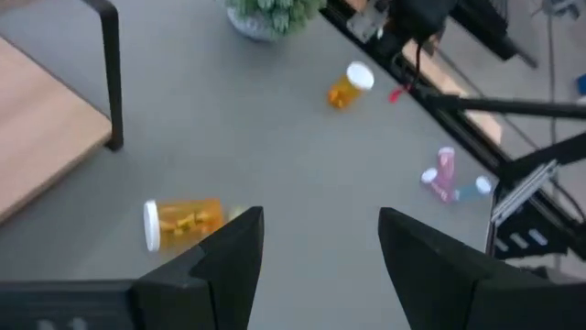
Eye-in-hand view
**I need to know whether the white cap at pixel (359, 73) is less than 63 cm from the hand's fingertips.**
Yes.

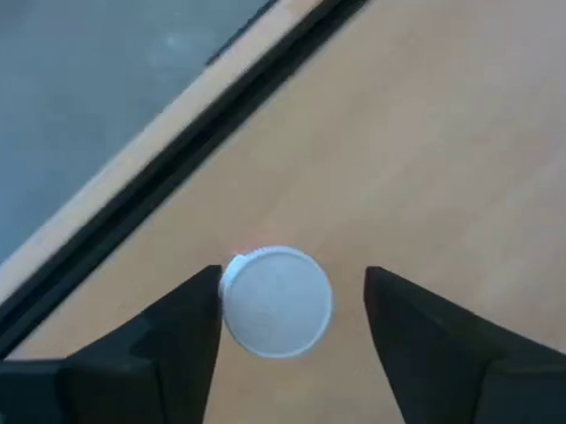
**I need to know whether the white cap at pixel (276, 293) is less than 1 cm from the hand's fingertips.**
No.

